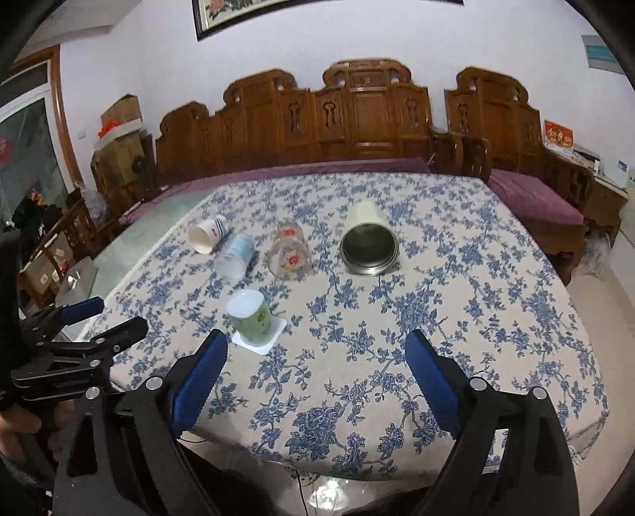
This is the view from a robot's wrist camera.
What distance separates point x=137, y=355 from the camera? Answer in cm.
30.3 centimeters
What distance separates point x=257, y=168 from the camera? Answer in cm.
150.3 centimeters
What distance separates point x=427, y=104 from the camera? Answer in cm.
106.9 centimeters
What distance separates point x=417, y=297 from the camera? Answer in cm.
33.2 centimeters
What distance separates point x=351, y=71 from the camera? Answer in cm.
108.2 centimeters
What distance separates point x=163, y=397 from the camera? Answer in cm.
6.7 centimeters
